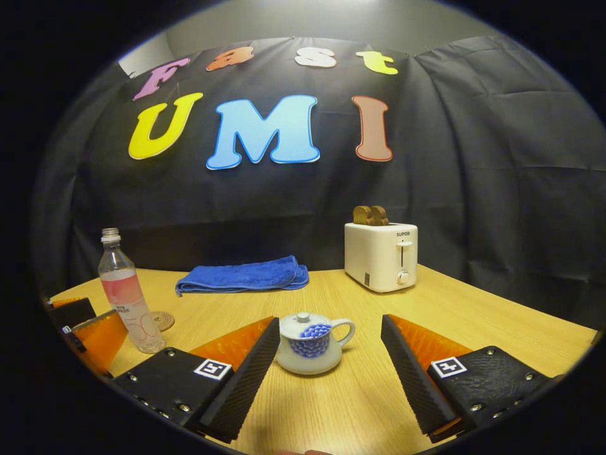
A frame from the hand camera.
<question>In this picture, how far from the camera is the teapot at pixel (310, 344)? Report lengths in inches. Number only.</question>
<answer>6.8</answer>
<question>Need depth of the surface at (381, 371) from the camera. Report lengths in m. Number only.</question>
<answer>0.163</answer>
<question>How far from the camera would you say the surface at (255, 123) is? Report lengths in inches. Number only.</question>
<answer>22.6</answer>
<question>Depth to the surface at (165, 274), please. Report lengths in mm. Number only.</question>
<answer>571</answer>
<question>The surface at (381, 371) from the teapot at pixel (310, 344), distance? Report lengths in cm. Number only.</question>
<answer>9.9</answer>
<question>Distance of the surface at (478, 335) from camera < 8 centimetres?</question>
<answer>nope</answer>
